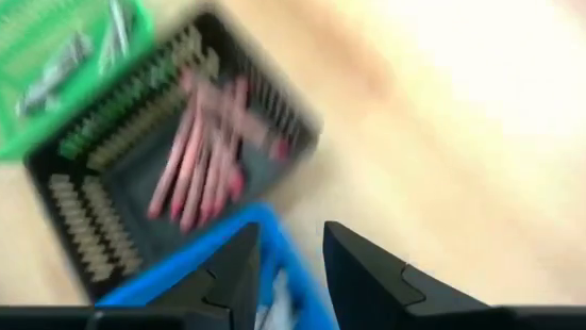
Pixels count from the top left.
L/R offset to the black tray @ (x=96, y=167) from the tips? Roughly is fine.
13 centimetres left
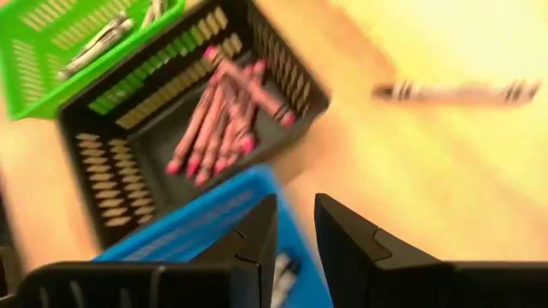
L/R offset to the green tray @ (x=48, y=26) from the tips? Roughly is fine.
21 centimetres left
